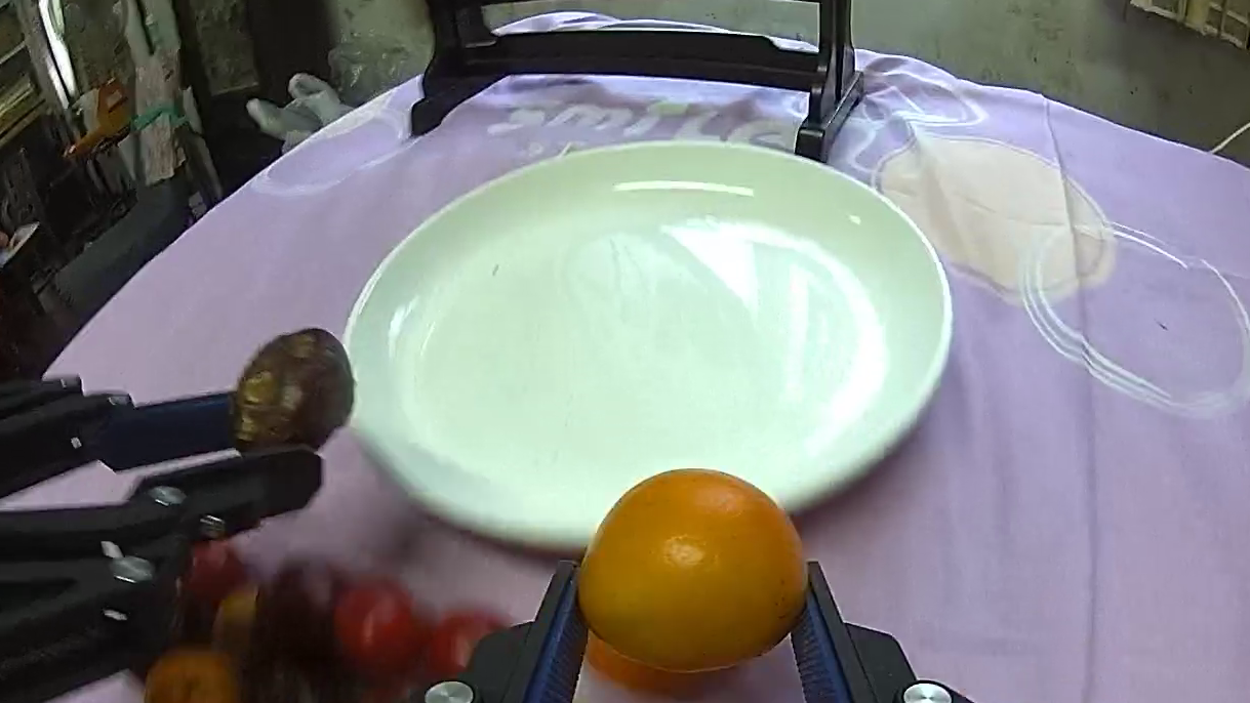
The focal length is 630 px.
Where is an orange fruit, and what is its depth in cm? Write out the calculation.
Location: (695, 565)
Endpoints: (579, 570), (805, 570)
Size in the image = 805 - 579 = 226 px
True size ≈ 3.9 cm
Depth = focal length · true size / size in the image = 630 · 3.9 / 226 = 10.9 cm
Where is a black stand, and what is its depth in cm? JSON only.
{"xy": [473, 56], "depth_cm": 48.5}
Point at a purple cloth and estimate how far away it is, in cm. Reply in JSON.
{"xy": [1157, 505], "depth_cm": 19.7}
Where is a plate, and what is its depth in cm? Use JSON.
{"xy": [615, 316], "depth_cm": 27.8}
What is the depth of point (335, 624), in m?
0.159
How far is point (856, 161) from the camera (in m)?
0.374
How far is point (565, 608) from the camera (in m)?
0.102
